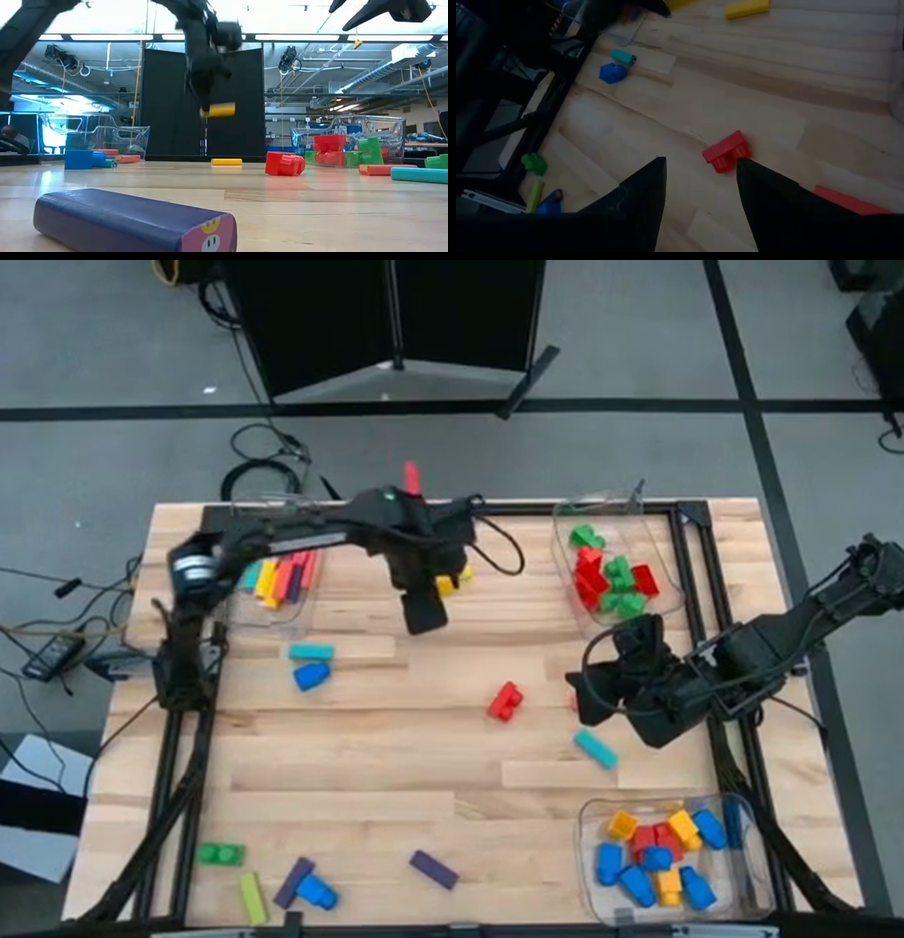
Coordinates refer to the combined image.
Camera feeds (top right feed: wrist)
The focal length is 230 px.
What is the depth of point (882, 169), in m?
0.25
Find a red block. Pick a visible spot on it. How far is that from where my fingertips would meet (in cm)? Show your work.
Where the fingertips would meet: pixel (703, 166), depth ≈ 10.9 cm
Red block: pixel (728, 152), depth ≈ 31.8 cm
Forward = object depth - fingertip depth = 31.8 - 10.9 = 20.9 cm
Right of the fingertips ≈ 5.4 cm
Down from the fingertips ≈ 1.7 cm
Distance = √(forward² + right² + down²) = √(20.9² + 5.4² + 1.7²) = 21.7 cm
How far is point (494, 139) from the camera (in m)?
0.54
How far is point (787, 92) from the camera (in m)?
0.33
